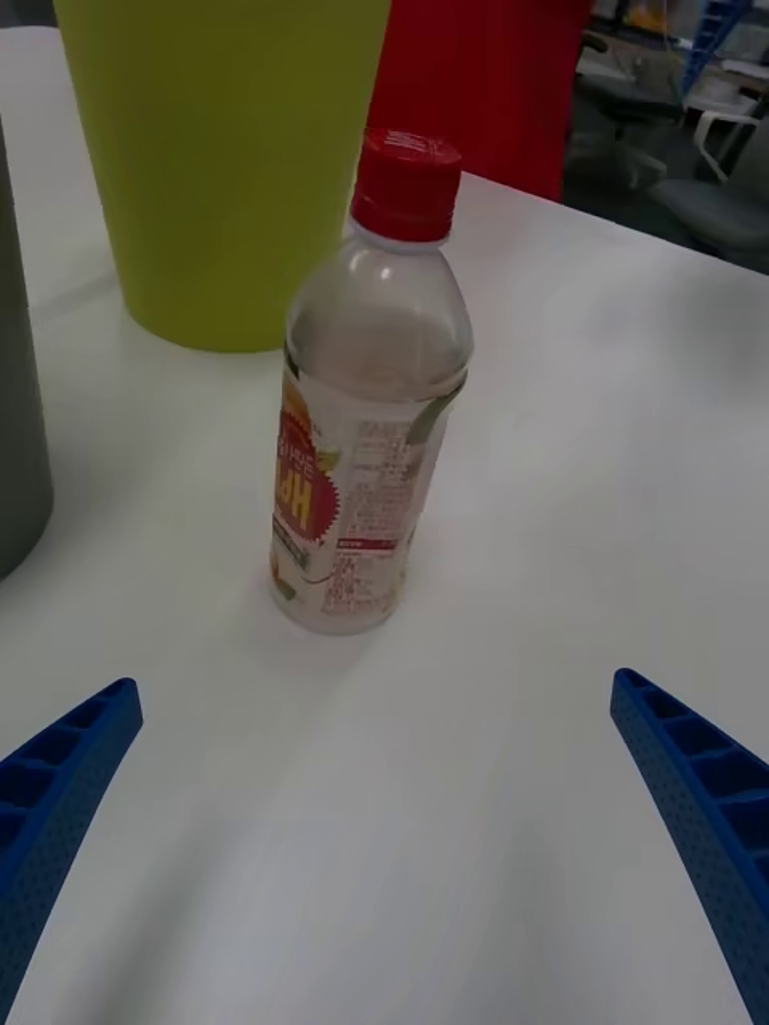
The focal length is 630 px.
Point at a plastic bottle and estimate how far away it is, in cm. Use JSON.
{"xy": [370, 417], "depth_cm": 21.2}
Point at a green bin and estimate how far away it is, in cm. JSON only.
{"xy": [226, 159], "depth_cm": 35.1}
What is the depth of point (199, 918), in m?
0.219
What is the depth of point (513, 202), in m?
0.774
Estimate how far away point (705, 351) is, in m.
0.584
